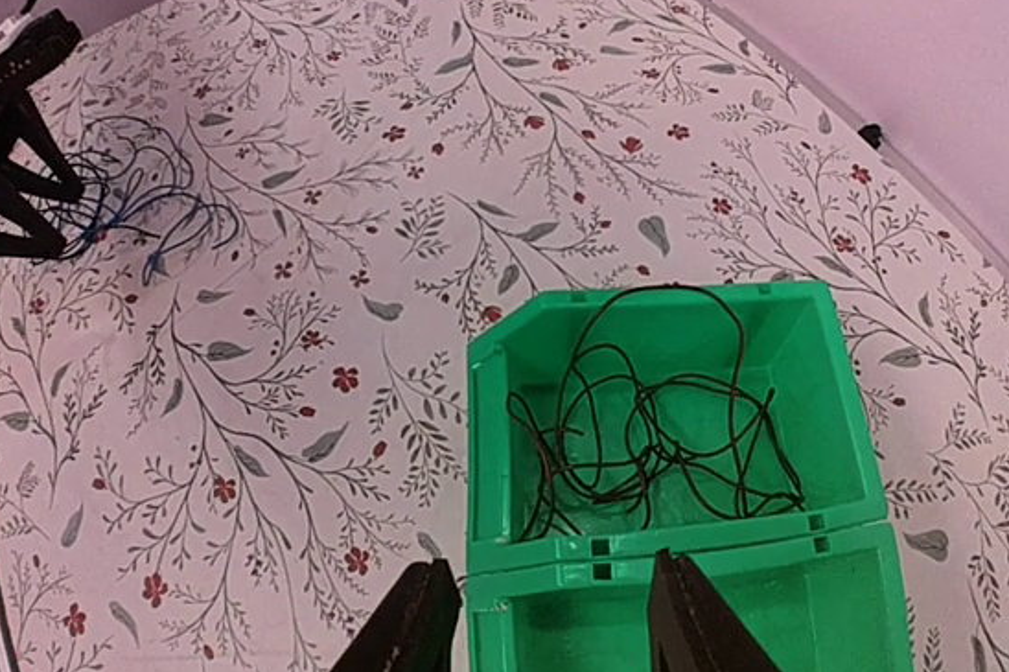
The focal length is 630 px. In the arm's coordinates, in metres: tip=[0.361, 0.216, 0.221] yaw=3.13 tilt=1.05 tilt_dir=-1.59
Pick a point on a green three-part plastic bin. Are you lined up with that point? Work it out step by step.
Green three-part plastic bin: pixel (588, 660)
Going straight down, the gripper lands at: (545, 627)
Gap right in the image ≈ 0.020 m
Gap up in the image ≈ -0.017 m
Image right, in the arm's axes = (cos(yaw), sin(yaw)) = (cos(3.13), sin(3.13)) = (-1.000, 0.012)
Image up, in the arm's axes = (-sin(yaw), cos(yaw)) = (-0.012, -1.000)
Move = gap right · image right + gap up · image up = 0.020 · (-1.000, 0.012) + (-0.017) · (-0.012, -1.000) = (-0.020, 0.017) m
Target = tip + move = (0.361, 0.216) + (-0.020, 0.017) = (0.341, 0.233) m
Length of the move = √((-0.020)² + 0.017²) = 0.026 m
Lined up (within 0.02 m)? 0.026 ≥ 0.02, so no
